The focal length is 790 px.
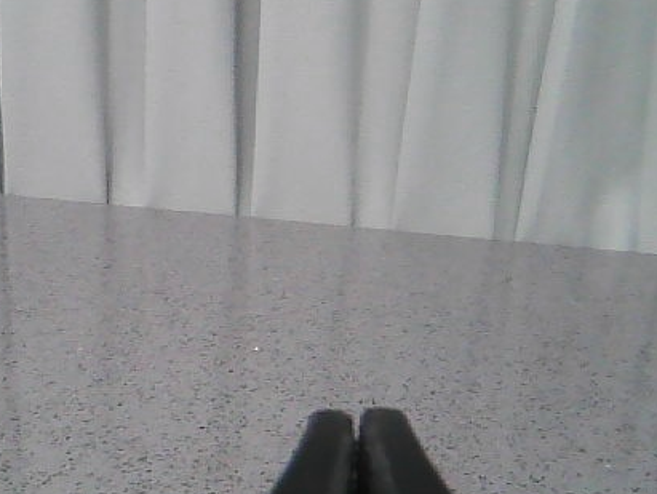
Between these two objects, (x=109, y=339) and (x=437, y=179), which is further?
(x=437, y=179)

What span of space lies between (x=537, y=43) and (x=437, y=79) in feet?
0.320

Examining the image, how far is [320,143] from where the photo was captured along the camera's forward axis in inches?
29.78

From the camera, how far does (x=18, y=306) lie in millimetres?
522

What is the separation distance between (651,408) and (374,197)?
38.3 centimetres

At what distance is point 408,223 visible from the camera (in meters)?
0.771

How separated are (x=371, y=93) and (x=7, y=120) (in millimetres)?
359

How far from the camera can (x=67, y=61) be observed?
75.6 cm

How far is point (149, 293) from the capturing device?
56.0 cm

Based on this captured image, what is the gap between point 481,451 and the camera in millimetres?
387

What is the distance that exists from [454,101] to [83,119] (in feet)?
1.177

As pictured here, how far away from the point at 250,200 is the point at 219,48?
0.487 ft

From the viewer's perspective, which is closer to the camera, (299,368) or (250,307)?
(299,368)

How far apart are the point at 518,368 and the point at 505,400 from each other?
0.047 m

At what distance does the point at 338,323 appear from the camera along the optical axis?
53.2 centimetres

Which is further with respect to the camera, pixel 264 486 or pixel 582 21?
pixel 582 21

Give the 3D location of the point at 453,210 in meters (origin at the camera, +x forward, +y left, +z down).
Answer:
(0.766, -0.121, -0.036)

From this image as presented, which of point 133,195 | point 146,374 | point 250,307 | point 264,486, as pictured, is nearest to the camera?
point 264,486

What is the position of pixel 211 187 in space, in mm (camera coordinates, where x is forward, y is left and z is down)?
(778, 115, -59)

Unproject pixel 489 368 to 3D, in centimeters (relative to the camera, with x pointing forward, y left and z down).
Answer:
(48.1, -9.8, 7.4)

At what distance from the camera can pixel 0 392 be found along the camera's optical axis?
16.04 inches

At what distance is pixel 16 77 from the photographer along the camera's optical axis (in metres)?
0.762

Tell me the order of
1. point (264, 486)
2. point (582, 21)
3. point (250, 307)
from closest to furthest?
point (264, 486) < point (250, 307) < point (582, 21)
